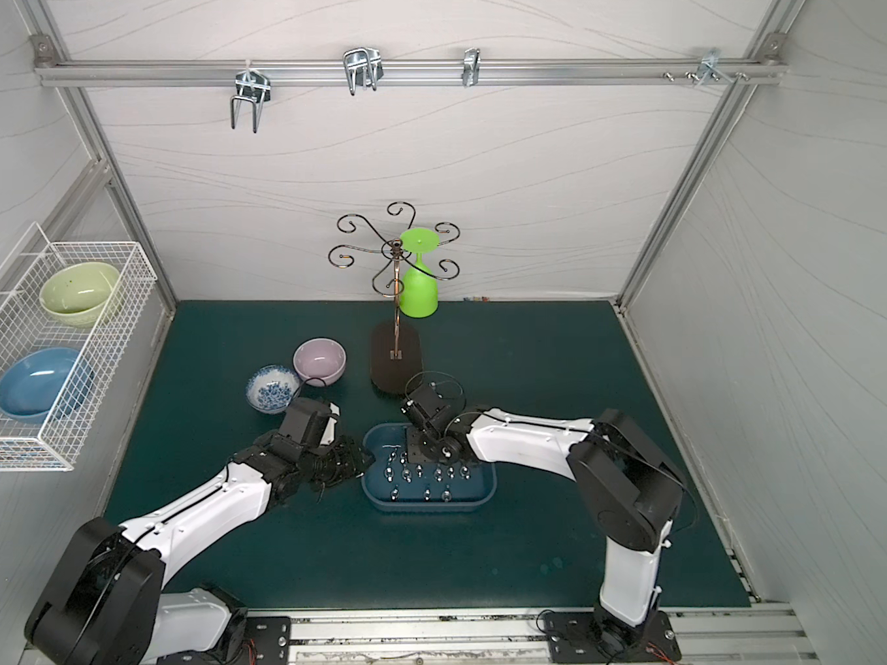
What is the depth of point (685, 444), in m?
1.036
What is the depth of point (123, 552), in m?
0.458
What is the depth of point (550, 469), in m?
0.593
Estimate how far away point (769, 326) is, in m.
0.818
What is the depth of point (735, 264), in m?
0.898
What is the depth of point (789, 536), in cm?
79.0
